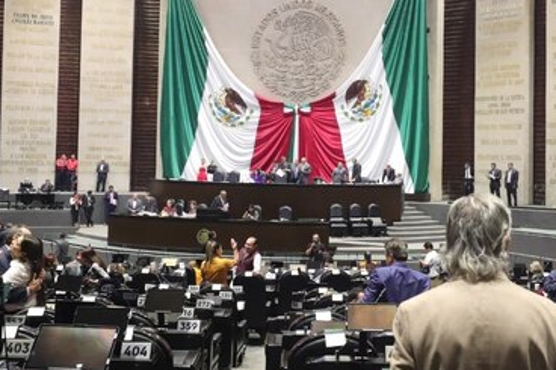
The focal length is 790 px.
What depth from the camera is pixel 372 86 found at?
1877 cm

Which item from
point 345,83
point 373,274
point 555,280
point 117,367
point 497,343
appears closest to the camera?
point 497,343

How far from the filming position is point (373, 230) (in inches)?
594

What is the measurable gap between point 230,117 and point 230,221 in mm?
6876

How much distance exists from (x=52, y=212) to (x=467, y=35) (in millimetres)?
10146

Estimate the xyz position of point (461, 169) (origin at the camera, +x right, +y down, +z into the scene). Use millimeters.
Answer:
(4248, -351, 17975)

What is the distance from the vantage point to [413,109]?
59.2ft

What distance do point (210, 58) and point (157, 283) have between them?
13.0 metres

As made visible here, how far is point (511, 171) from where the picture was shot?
53.0ft

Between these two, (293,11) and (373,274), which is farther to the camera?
(293,11)

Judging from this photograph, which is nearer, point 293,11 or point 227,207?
point 227,207

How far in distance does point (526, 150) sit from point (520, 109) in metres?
0.89

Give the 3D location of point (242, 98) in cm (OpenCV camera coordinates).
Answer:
(-88, -218, 1988)

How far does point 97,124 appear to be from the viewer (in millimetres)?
19844

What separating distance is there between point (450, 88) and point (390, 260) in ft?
41.9

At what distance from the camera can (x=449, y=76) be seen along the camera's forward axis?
59.4 ft

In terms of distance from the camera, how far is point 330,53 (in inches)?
771

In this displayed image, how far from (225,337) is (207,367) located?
102cm

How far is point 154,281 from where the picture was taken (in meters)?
7.91

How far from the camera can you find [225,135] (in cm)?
1988

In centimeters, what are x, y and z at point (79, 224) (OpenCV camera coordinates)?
(-440, 85, 1800)

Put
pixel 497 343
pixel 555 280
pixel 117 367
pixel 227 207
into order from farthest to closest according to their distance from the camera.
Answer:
pixel 227 207 > pixel 555 280 > pixel 117 367 > pixel 497 343

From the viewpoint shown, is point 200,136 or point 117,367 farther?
point 200,136
